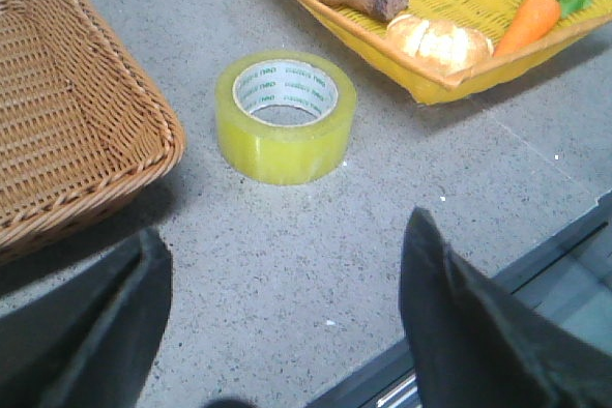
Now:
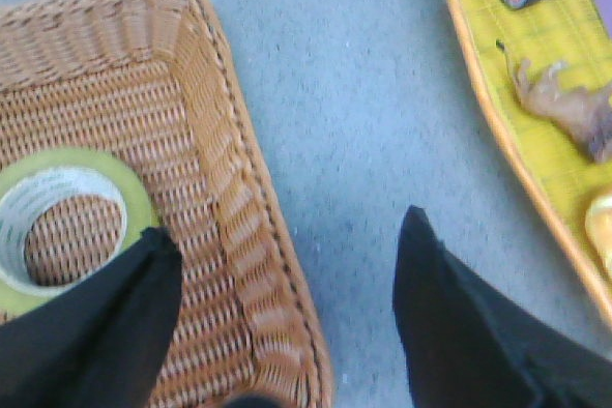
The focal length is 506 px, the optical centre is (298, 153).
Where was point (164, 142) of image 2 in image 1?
[22, 58]
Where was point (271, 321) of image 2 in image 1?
[131, 130]
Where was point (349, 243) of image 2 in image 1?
[204, 103]
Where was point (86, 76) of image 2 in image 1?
out of view
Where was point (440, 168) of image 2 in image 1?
[272, 49]
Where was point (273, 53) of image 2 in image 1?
[119, 5]
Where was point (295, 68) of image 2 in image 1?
[139, 11]
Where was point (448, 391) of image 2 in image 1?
on the gripper
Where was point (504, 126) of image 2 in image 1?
out of view
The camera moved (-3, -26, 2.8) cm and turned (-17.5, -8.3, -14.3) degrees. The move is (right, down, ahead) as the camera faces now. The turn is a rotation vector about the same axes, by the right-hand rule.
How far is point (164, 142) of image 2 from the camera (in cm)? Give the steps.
In image 1: (22, 58)
Lens distortion: small
Without the rotation = (22, 58) rotated by (17.5, 8.3, 14.3) degrees = (135, -168)
Parallax in y = -168 - 142 = -310 px
Pixels from centre = -168 - 153 = -321 px
Depth = (focal length * move down - pixels from centre * move ahead) / parallax = (506 * (-26) - (-321) * 2.8) / (-310) = (-13156 - (-898.8)) / (-310) = -12257.2 / (-310) = 39.5 cm
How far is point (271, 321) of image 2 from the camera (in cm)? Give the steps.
In image 1: (131, 130)
Lens distortion: small
Without the rotation = (131, 130) rotated by (17.5, 8.3, 14.3) degrees = (231, -61)
Parallax in y = -61 - 321 = -382 px
Pixels from centre = -61 - 153 = -214 px
Depth = (focal length * move down - pixels from centre * move ahead) / parallax = (506 * (-26) - (-214) * 2.8) / (-382) = (-13156 - (-599.2)) / (-382) = -12556.8 / (-382) = 32.9 cm
